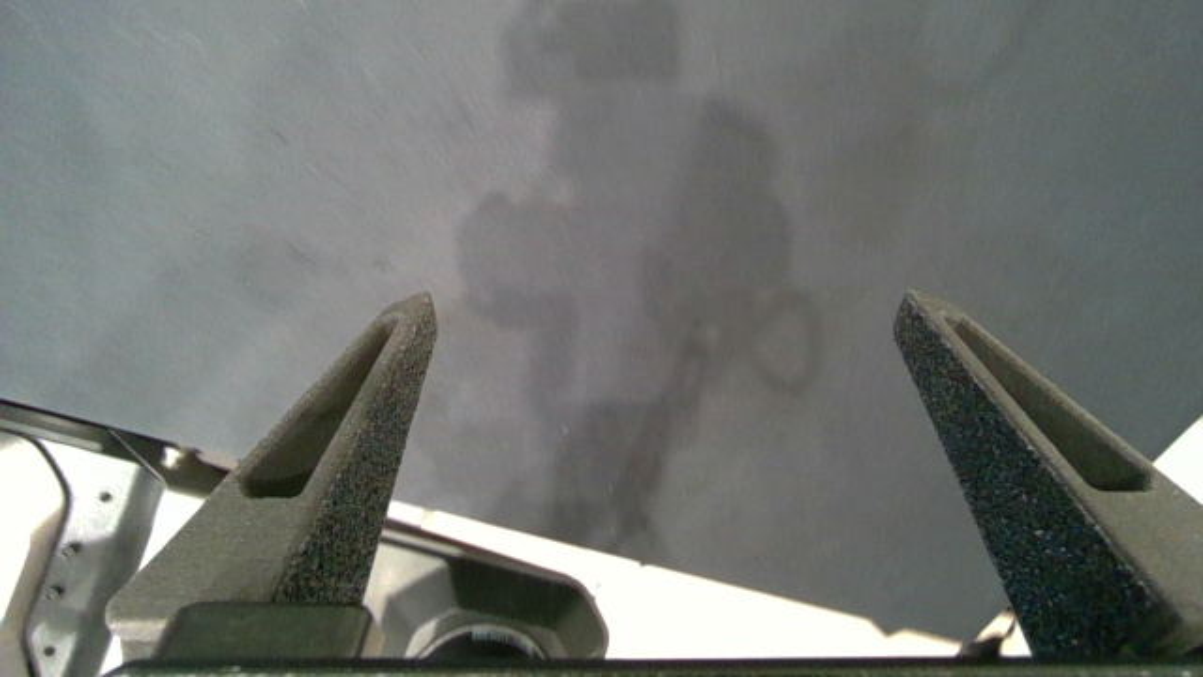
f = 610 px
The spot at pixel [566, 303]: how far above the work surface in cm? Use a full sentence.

Relative to the work surface, the height of the spot at pixel [566, 303] is 0.0 centimetres.

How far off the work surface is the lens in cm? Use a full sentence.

The camera is 23.5 centimetres above the work surface.

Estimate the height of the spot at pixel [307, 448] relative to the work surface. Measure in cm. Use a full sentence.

Measured up from the work surface, the spot at pixel [307, 448] is at 16.5 centimetres.

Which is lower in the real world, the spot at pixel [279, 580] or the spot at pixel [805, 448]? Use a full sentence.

Of the spot at pixel [279, 580] and the spot at pixel [805, 448], the spot at pixel [805, 448] is lower.

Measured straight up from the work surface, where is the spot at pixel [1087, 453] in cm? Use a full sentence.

Measured up from the work surface, the spot at pixel [1087, 453] is at 16.8 centimetres.

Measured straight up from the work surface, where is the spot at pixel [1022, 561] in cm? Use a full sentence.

Relative to the work surface, the height of the spot at pixel [1022, 561] is 17.5 centimetres.

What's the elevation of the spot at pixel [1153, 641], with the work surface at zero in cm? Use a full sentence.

Measured up from the work surface, the spot at pixel [1153, 641] is at 19.3 centimetres.

